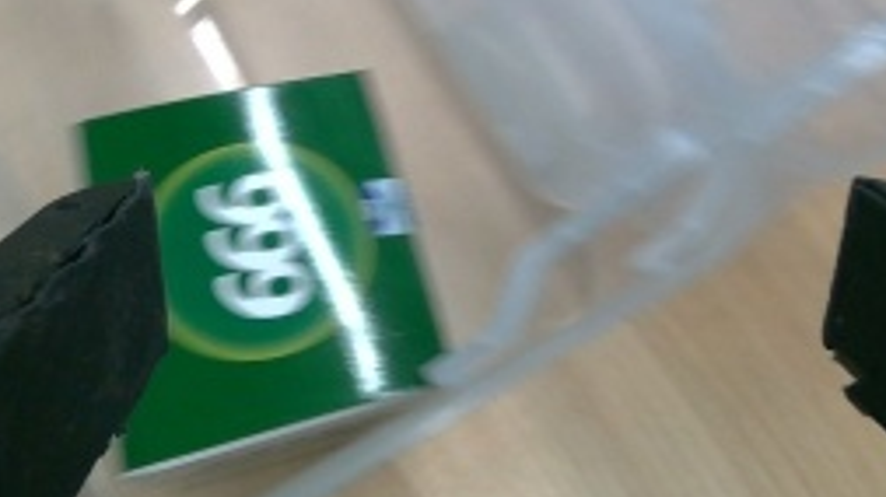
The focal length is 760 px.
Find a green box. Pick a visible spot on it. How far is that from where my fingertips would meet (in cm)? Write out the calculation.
Where the fingertips would meet: pixel (486, 204), depth ≈ 11.2 cm
Green box: pixel (306, 341), depth ≈ 21.2 cm
Ahead = object depth − fingertip depth = 21.2 − 11.2 = 10.0 cm
Right of the fingertips ≈ -4.2 cm
Down from the fingertips ≈ 4.4 cm
Straight-line distance = √(ahead² + right² + down²) = √(10.0² + (-4.2)² + 4.4²) = 11.7 cm
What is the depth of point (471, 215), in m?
0.28
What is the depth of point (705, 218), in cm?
29.3
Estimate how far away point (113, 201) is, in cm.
8.5
